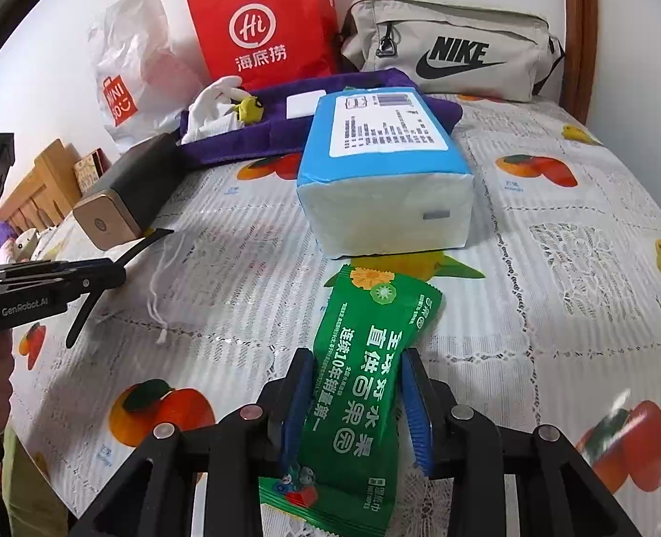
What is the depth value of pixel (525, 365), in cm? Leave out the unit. 10.9
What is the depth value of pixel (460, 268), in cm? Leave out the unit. 15.6
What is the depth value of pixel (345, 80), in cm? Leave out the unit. 39.2
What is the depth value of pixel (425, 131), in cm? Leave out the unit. 15.5
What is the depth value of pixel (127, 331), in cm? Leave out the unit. 17.1
